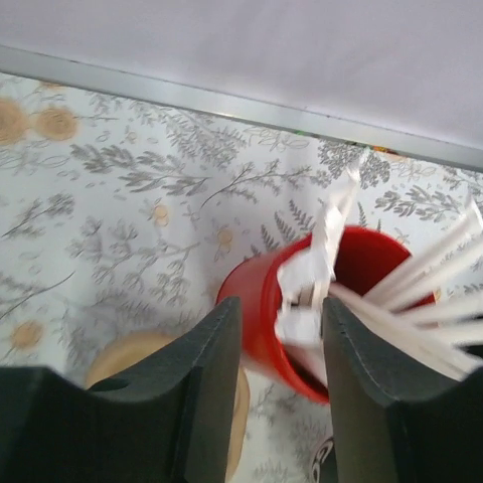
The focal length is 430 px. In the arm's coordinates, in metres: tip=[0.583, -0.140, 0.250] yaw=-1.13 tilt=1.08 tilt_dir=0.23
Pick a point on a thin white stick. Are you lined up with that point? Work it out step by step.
Thin white stick: at (470, 225)
Spot straight below the gripper: (186, 312)
Gap right in the picture ≈ 0.115 m
Gap up in the picture ≈ 0.042 m
Picture right, in the arm's axes = (cos(yaw), sin(yaw)) = (cos(-1.13), sin(-1.13)) = (0.427, -0.904)
Picture up, in the arm's axes = (-sin(yaw), cos(yaw)) = (0.904, 0.427)
Move = gap right × picture right + gap up × picture up = 0.115 × (0.427, -0.904) + 0.042 × (0.904, 0.427) = (0.087, -0.086) m
Goal = tip + move = (0.583, -0.140) + (0.087, -0.086) = (0.670, -0.226) m
Length of the move = √(0.087² + (-0.086)²) = 0.122 m
Lined up (within 0.02 m)? 0.122 ≥ 0.02, so no
